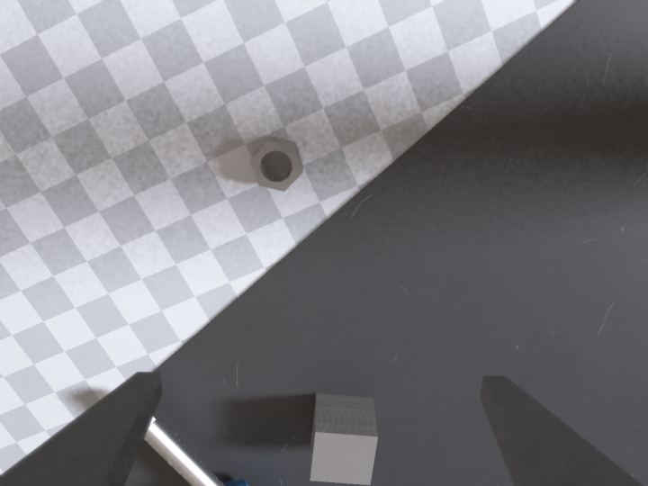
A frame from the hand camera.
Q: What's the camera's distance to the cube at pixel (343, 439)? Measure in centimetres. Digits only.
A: 22.1
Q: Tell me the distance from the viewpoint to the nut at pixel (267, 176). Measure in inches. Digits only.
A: 7.9
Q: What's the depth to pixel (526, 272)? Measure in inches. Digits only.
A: 8.7
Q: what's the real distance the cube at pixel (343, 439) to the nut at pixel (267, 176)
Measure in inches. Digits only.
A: 4.1
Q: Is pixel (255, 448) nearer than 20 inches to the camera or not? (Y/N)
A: Y
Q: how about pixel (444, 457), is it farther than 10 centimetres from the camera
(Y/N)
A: Y
